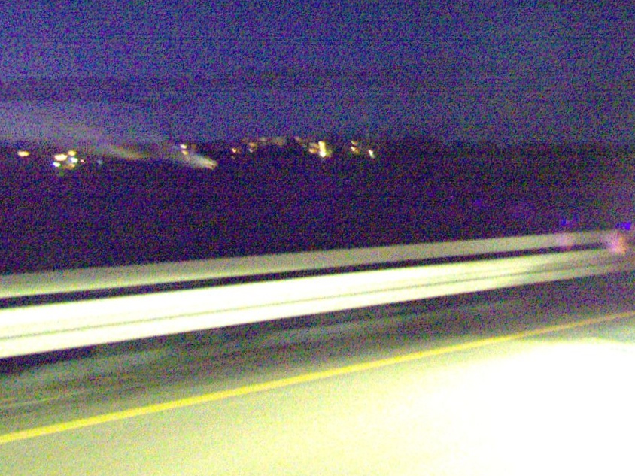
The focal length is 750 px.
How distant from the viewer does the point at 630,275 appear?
1062 cm

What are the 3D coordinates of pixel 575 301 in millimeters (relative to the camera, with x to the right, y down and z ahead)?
(3260, 773, 9271)

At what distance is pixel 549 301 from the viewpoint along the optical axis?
936 centimetres

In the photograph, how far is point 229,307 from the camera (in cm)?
4953

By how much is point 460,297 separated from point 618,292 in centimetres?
247

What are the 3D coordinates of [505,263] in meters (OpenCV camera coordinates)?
(2.08, 0.27, 8.15)

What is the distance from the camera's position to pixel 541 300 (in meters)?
9.35

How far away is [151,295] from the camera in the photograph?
7263 mm

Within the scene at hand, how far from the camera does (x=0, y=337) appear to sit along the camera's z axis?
66980mm

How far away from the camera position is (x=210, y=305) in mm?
51417

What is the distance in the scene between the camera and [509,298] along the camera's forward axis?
904 cm

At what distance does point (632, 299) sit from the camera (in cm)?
935

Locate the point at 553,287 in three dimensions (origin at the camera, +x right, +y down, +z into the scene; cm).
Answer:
(300, 60, 933)
